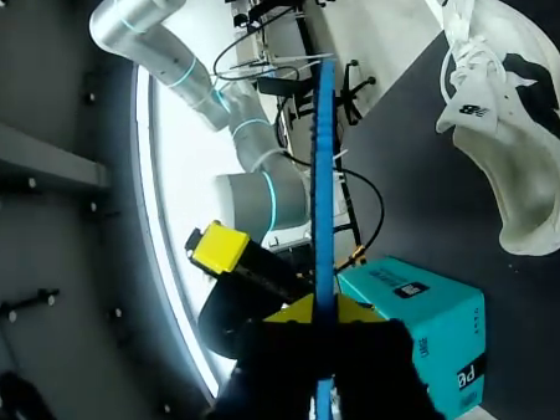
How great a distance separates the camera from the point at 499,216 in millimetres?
257

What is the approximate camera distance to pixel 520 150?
5.85 inches

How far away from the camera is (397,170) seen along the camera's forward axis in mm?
538

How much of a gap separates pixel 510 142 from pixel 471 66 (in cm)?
8.4

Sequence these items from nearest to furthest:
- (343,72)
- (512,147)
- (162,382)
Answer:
(512,147) < (343,72) < (162,382)

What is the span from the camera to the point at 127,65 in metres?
2.84

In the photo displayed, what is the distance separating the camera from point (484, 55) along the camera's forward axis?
0.14 metres

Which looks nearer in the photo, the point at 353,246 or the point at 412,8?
the point at 412,8

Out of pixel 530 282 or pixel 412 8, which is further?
pixel 412 8

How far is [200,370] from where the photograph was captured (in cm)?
283.1

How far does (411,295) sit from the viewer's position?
1.318 feet

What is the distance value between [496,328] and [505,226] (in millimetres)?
265

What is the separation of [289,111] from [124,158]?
7.129ft

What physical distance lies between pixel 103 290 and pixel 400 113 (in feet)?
11.34

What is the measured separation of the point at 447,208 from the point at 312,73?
317.0cm

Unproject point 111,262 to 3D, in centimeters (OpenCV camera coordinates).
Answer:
(-224.0, 68.6, 286.1)

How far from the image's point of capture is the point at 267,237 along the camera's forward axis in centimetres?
315.8

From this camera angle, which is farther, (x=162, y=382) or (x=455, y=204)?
(x=162, y=382)

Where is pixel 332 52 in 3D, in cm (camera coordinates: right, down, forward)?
(56.2, -188.1, 268.6)

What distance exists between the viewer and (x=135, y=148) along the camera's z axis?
2.77 m

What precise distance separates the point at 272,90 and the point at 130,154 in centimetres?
201.6

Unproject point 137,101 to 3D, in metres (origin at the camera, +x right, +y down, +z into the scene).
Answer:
(-1.869, -1.330, 2.767)

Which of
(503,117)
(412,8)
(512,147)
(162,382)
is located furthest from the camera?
(162,382)
